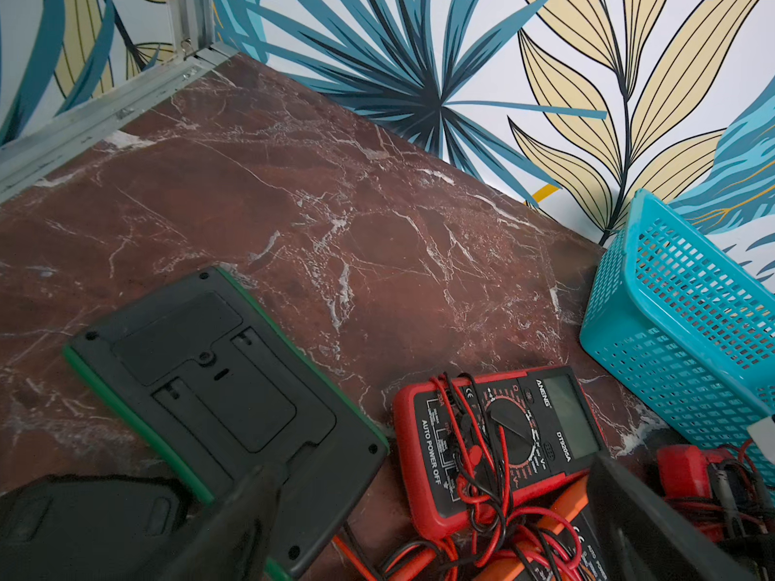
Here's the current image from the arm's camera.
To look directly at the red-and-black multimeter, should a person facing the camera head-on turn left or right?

left

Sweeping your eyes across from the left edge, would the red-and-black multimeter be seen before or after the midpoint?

after

